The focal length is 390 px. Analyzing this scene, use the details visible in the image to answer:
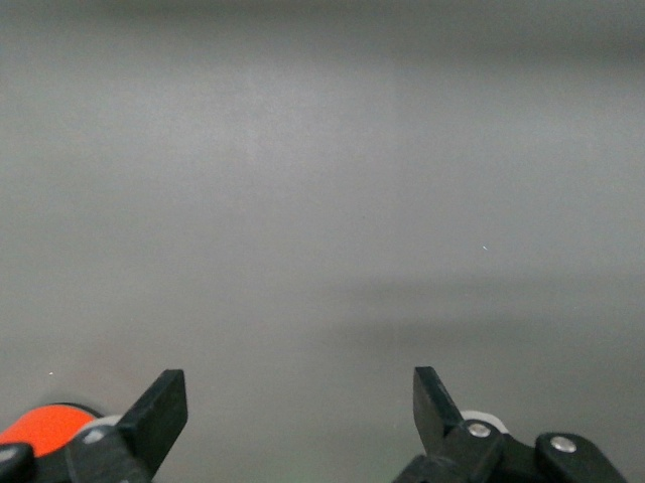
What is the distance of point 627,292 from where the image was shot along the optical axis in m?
0.60

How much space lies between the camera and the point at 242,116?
56.6 centimetres

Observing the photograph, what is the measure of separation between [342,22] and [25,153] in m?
0.50

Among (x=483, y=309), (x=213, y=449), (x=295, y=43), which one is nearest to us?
(x=295, y=43)

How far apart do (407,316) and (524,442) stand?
0.30 meters

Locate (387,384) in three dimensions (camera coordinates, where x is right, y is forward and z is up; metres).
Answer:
(0.100, 0.630, -0.225)

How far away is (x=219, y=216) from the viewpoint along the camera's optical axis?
589mm

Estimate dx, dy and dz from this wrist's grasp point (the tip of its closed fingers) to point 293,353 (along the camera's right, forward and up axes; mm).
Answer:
(-40, 458, -110)

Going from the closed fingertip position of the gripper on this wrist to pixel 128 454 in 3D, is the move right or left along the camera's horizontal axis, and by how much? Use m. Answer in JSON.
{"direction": "left", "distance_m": 0.040}

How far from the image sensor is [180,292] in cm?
60.8

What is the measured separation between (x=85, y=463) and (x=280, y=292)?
1.681 feet

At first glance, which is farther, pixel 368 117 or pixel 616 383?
pixel 616 383

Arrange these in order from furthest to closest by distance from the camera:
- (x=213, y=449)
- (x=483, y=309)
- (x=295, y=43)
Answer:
(x=213, y=449)
(x=483, y=309)
(x=295, y=43)

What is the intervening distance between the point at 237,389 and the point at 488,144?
54.5 cm

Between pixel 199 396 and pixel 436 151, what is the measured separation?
0.54 meters

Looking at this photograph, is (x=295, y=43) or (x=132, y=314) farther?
(x=132, y=314)

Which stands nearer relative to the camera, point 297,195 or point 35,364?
point 297,195

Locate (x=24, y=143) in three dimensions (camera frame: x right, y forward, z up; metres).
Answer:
(-0.446, 0.574, 0.152)

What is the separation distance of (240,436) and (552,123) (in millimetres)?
690

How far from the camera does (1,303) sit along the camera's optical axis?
612 mm

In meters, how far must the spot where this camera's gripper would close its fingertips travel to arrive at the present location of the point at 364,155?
0.46

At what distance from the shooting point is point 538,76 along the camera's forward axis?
21.82 inches

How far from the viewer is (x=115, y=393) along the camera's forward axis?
0.64m

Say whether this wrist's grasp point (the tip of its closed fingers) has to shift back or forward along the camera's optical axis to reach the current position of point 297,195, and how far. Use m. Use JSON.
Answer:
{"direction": "forward", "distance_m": 0.419}

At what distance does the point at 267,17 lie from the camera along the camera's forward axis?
1.786 feet

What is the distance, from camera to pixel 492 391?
2.065ft

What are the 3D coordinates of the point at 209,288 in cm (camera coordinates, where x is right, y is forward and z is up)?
(-18.1, 60.7, -6.6)
